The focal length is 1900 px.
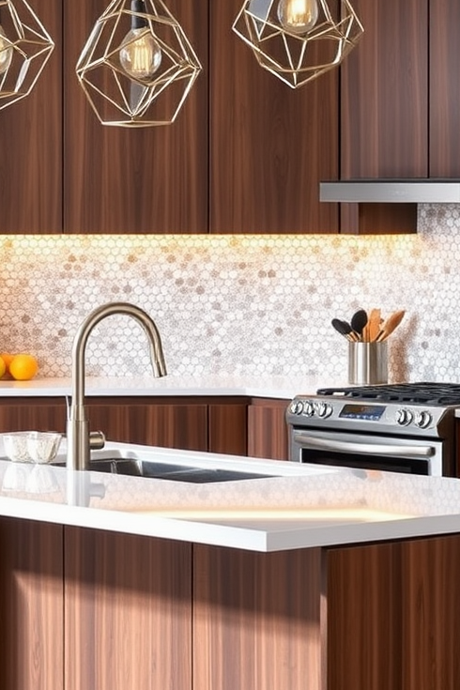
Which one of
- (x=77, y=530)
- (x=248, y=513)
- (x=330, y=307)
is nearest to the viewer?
(x=248, y=513)

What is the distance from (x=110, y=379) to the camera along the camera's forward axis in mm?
7118

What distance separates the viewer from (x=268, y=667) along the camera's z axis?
4179 mm

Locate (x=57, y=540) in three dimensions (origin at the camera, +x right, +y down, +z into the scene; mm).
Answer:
(-429, 484, 4778)

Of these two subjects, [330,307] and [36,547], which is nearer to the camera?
[36,547]

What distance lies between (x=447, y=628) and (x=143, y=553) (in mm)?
852

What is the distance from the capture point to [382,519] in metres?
3.83

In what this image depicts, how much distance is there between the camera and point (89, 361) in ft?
23.8

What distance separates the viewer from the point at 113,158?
6.75 metres

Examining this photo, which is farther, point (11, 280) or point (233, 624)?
point (11, 280)

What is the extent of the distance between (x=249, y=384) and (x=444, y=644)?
2.90 meters

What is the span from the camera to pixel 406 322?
6.99m

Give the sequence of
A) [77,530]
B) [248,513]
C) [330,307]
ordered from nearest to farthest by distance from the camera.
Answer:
[248,513] → [77,530] → [330,307]

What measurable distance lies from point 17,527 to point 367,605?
133 centimetres

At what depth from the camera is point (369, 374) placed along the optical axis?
22.3 ft

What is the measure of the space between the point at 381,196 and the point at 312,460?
93 cm

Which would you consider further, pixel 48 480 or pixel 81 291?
pixel 81 291

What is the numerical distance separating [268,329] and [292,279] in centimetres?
21

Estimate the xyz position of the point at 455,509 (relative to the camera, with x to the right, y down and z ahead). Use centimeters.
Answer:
(47, 34, 396)

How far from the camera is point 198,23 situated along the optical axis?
6751 millimetres

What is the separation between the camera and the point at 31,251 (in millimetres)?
7229

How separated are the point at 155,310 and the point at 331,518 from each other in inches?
138

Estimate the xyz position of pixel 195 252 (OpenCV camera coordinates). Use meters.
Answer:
(-0.13, -0.35, 7.20)
